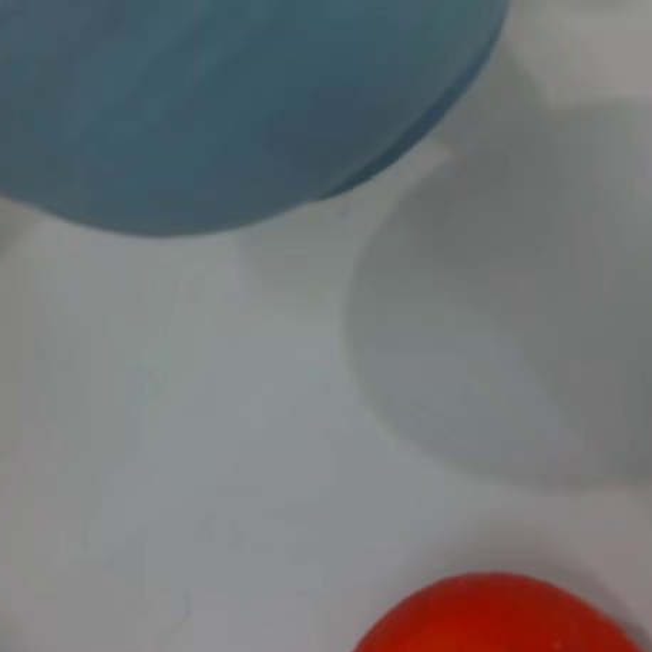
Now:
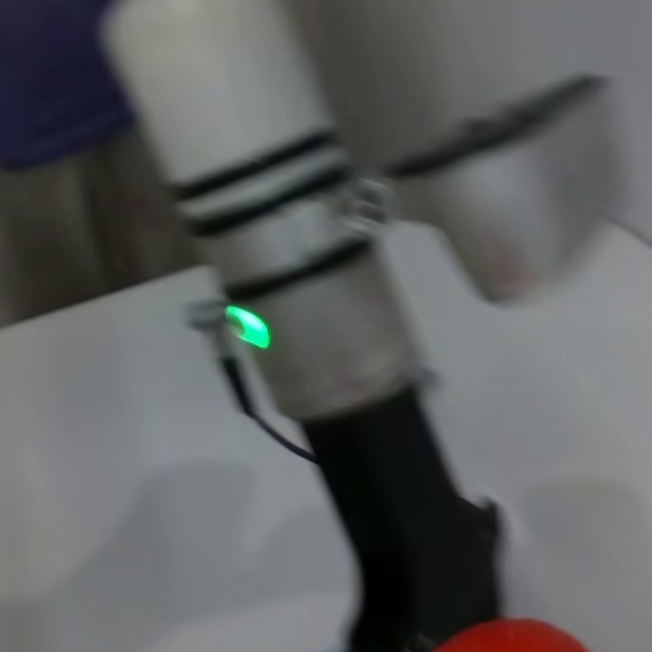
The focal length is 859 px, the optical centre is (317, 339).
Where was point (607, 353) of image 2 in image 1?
out of view
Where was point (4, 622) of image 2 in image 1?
out of view
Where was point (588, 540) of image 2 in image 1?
[587, 117]
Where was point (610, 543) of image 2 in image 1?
[620, 112]
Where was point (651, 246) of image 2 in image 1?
out of view
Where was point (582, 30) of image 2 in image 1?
out of view
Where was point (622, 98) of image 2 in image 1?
out of view
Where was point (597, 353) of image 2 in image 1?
out of view
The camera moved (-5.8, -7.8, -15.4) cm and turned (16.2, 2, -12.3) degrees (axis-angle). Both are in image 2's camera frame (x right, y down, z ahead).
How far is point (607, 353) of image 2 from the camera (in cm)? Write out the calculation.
Same point in image 1: out of view, so can't triangulate
Depth by eye ≈ 58.7 cm
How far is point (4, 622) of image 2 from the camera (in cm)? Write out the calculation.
Same point in image 1: out of view, so can't triangulate
Depth by eye ≈ 49.2 cm
